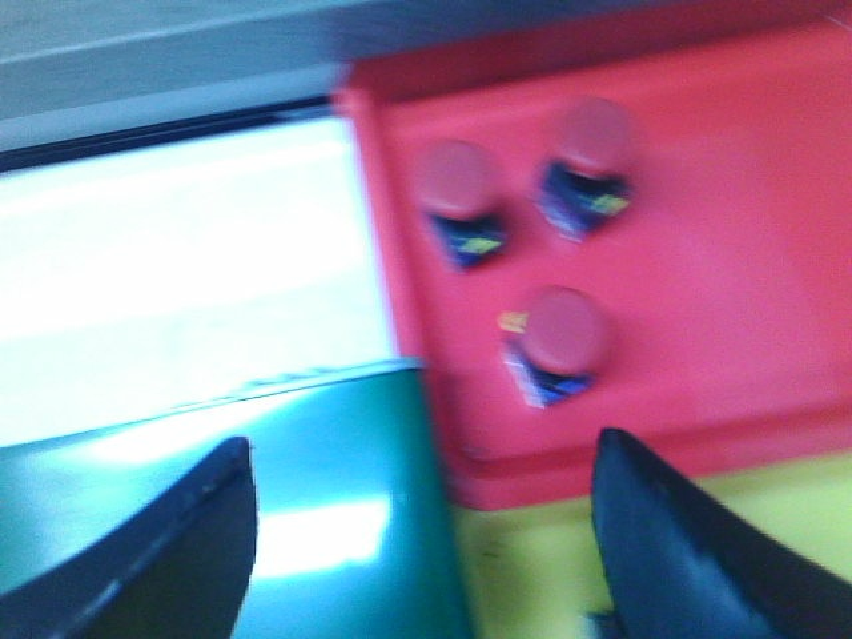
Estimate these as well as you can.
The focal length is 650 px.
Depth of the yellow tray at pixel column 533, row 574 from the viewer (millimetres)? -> 314mm
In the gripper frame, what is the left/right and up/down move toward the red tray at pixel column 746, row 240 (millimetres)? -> right: 172mm, down: 23mm
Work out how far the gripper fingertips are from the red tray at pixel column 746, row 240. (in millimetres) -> 308mm
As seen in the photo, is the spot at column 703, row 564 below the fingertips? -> yes
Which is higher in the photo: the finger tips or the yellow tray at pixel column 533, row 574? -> the finger tips
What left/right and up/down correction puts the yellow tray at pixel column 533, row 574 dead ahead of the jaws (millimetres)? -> right: 49mm, down: 160mm
